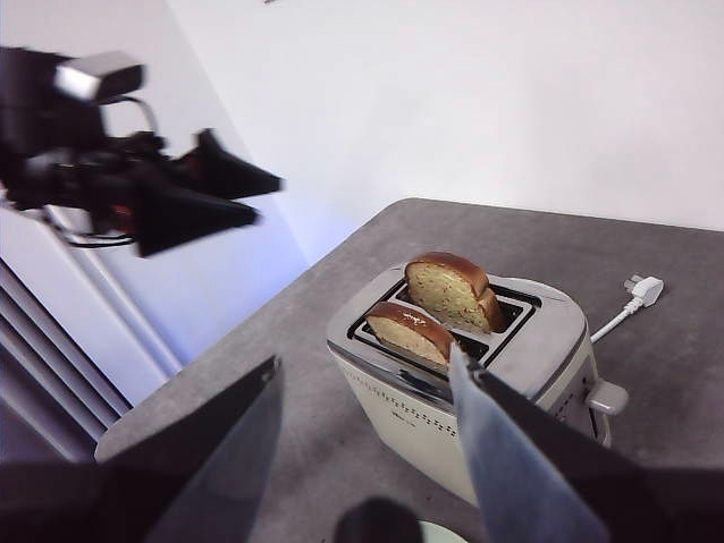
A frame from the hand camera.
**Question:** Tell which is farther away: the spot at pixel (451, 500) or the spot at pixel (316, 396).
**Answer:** the spot at pixel (316, 396)

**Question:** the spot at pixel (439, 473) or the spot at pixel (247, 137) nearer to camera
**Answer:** the spot at pixel (439, 473)

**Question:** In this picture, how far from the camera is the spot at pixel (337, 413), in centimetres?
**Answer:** ~69.9 cm

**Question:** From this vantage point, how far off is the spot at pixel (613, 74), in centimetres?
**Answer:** ~68.9 cm

